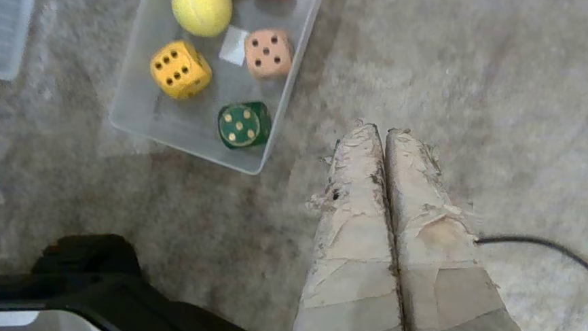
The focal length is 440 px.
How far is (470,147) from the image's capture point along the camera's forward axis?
51.2cm

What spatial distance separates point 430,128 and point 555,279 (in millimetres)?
245

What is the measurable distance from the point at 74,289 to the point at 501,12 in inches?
20.57

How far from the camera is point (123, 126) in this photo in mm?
509

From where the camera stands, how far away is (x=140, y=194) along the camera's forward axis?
590 mm

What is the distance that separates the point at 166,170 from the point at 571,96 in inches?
20.04

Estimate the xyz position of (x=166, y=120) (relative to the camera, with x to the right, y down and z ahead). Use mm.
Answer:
(-159, -56, 573)

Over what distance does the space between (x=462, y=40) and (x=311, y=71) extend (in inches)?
7.27

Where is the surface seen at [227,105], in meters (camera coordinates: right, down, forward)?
(-0.074, -0.068, 0.511)

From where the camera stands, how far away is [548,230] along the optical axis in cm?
50.5

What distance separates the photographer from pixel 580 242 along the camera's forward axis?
0.500 meters

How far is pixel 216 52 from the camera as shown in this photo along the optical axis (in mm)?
552

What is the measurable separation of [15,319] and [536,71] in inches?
22.02

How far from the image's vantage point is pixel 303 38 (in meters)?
0.468

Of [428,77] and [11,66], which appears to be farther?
[11,66]

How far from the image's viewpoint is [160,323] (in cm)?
37.8

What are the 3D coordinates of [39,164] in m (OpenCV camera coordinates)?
(-0.331, -0.002, 0.610)

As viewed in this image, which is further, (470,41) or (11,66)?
(11,66)

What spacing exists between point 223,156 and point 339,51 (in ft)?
0.617

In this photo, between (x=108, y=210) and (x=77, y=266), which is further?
(x=108, y=210)

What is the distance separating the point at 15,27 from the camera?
0.596 m
